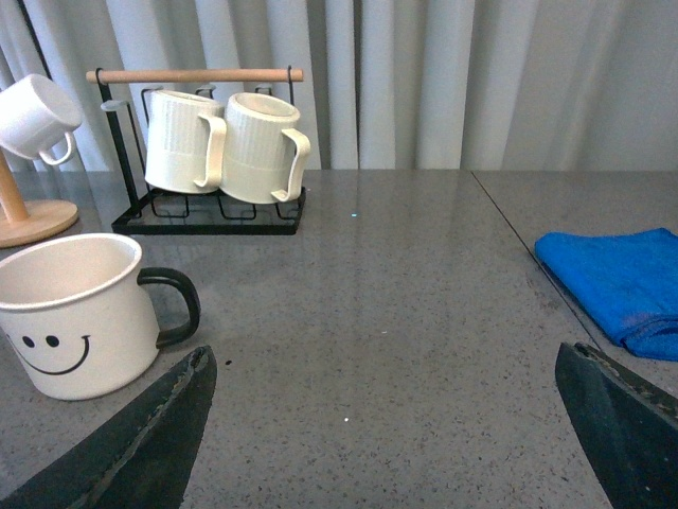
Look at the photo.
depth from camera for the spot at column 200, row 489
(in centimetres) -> 23.4 centimetres
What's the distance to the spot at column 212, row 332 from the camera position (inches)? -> 13.8 inches
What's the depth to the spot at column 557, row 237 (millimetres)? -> 437 millimetres
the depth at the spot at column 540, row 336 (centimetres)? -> 34.4 centimetres
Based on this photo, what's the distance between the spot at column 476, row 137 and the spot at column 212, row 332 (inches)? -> 22.4 inches
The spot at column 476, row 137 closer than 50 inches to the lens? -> yes
